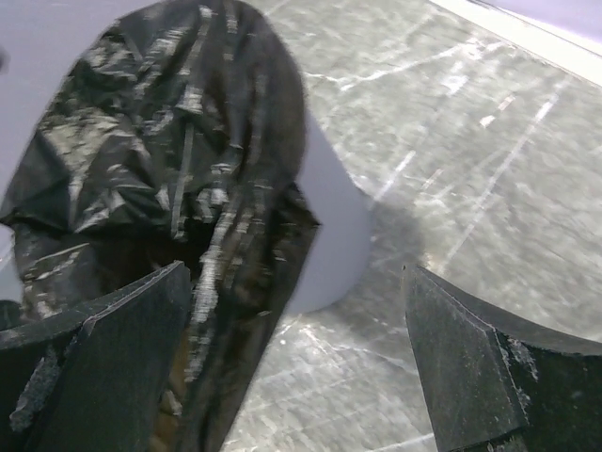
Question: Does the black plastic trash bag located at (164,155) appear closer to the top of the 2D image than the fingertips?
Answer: Yep.

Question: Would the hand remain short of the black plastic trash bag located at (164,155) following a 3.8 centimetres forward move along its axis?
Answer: yep

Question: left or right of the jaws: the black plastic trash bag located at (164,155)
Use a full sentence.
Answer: To reach the black plastic trash bag located at (164,155), the hand has to go left.

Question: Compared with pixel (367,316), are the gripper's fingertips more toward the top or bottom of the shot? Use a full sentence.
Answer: The gripper's fingertips are nearer the top of the shot than pixel (367,316).

